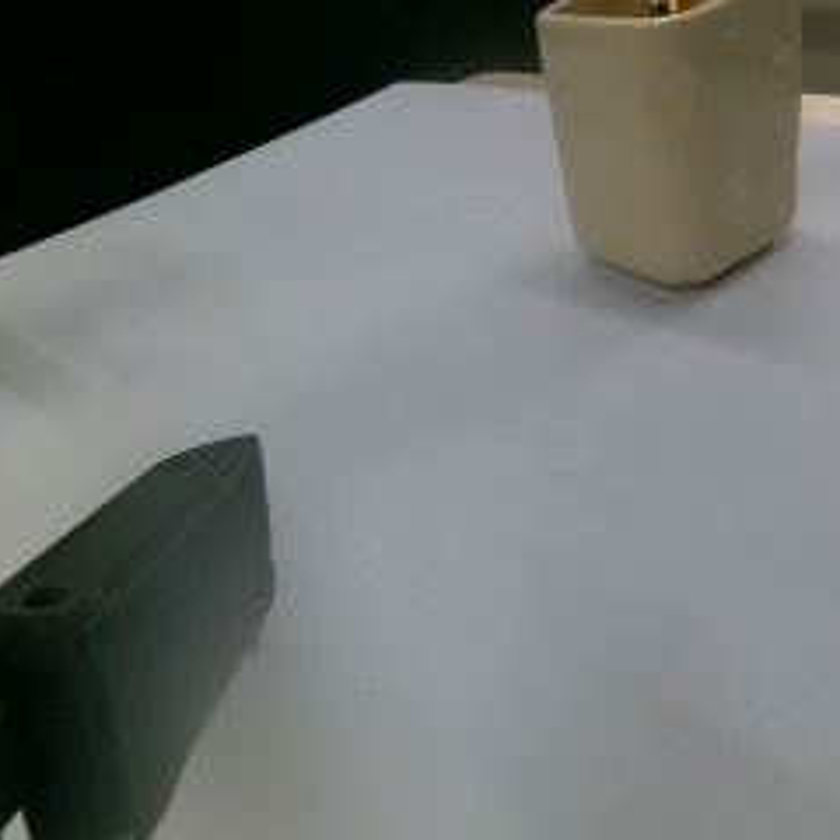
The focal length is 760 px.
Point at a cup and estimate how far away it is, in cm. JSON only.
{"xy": [677, 134], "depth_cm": 27.8}
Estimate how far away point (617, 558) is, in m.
0.222
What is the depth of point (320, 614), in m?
0.227
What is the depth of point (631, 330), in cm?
31.2
